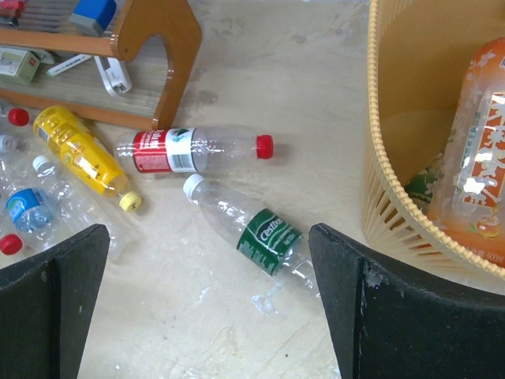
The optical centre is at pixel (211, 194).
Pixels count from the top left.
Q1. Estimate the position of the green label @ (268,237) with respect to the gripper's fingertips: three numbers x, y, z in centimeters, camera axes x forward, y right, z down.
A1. (24.4, 6.7, 3.4)

